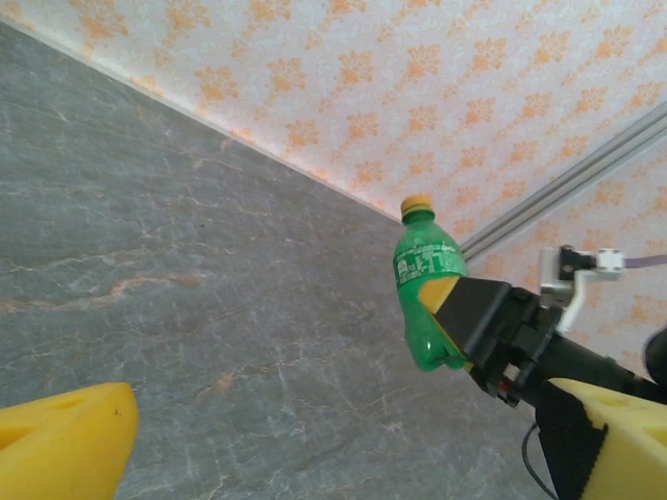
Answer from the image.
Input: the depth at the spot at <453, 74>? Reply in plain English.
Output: Approximately 58.9 cm.
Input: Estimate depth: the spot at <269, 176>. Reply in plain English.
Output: Approximately 56.0 cm.
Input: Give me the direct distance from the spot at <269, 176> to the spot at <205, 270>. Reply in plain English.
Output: It's about 20.7 cm.
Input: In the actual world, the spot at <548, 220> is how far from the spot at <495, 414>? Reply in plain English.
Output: It comes to 41.8 cm.
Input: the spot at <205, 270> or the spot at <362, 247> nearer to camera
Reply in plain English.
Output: Closer: the spot at <205, 270>
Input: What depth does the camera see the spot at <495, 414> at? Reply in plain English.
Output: It's roughly 59.3 cm from the lens.
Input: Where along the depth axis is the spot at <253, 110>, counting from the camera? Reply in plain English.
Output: The depth is 57.6 cm.
